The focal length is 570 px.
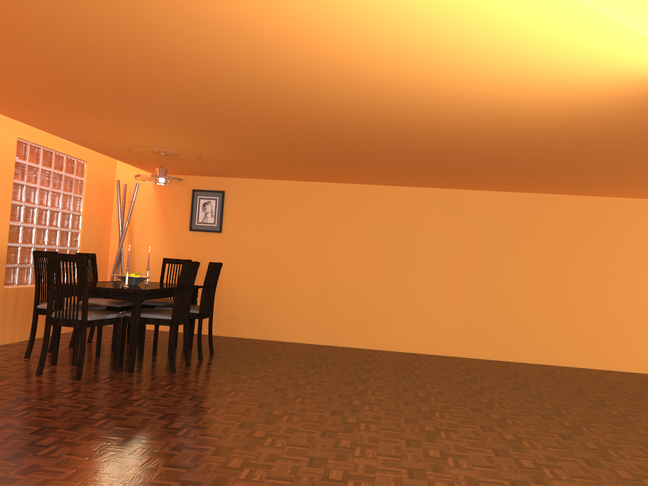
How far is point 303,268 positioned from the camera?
6.03m

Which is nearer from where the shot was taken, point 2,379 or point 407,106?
point 407,106

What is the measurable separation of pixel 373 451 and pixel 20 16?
7.70 ft

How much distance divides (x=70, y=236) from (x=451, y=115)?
13.3ft

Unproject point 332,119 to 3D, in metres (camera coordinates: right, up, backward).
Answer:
(0.05, 0.74, -3.40)

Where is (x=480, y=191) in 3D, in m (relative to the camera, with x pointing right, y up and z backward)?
(1.60, 0.53, -5.84)

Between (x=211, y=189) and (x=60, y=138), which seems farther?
(x=211, y=189)

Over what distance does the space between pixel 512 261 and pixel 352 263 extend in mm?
1628

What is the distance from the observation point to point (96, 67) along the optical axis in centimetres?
272

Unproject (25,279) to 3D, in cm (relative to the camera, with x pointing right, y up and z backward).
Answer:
(-259, -31, -494)

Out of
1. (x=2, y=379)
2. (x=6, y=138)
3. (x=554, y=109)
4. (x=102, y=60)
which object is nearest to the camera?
(x=102, y=60)

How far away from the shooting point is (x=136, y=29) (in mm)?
2224

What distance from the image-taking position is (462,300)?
19.1 ft

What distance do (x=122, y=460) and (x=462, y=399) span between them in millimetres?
2340

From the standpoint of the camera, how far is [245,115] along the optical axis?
3.45 m

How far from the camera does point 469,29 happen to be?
2.02 m

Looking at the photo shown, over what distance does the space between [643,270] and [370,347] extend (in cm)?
280

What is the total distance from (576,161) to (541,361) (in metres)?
2.41

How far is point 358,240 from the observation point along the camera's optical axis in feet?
19.6

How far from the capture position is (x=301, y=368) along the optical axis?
4.54 m

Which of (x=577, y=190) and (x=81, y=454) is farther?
(x=577, y=190)

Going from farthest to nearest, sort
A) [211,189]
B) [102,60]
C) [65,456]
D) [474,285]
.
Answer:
1. [211,189]
2. [474,285]
3. [102,60]
4. [65,456]

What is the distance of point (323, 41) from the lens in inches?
87.3
